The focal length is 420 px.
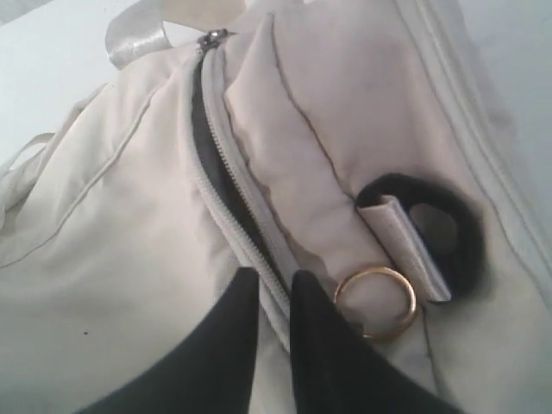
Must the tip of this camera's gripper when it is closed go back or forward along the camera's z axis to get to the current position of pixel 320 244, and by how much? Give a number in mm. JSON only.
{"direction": "forward", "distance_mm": 27}

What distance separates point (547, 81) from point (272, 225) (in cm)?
24.1

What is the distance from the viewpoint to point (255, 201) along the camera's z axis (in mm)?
148

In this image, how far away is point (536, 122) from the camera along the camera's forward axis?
28.0 cm

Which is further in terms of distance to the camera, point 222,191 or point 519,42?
point 519,42

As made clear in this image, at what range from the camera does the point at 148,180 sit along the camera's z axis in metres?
0.25

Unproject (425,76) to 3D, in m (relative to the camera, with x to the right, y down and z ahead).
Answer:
(0.049, -0.037, 0.139)

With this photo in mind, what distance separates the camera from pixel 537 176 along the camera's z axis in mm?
271

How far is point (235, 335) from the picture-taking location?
0.08 meters

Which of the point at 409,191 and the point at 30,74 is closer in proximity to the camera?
the point at 409,191

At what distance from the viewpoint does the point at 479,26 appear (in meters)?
0.32

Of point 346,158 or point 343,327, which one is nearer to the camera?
point 343,327

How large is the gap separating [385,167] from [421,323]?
5.6cm

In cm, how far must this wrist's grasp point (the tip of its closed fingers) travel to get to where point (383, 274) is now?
4.5

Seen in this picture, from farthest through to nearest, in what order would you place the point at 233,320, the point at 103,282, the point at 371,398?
the point at 103,282, the point at 233,320, the point at 371,398

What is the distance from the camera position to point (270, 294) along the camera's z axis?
0.460 ft

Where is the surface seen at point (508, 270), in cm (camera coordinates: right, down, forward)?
(7.3, 2.5, 13.4)

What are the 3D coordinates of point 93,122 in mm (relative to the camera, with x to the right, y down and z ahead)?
(-111, -40, 262)

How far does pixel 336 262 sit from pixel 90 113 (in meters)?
0.19

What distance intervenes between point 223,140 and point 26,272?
7.96 inches

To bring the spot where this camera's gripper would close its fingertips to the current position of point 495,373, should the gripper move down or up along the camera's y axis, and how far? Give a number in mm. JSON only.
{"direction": "down", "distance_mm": 26}

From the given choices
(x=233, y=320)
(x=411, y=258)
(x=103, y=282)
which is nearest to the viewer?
(x=233, y=320)

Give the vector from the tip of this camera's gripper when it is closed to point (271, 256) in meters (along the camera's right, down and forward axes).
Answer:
(-0.001, -0.008, 0.026)

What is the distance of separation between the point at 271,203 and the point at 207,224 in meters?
0.03

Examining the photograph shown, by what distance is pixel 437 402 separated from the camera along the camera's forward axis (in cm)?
6.3

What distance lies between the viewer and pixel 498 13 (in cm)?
31.1
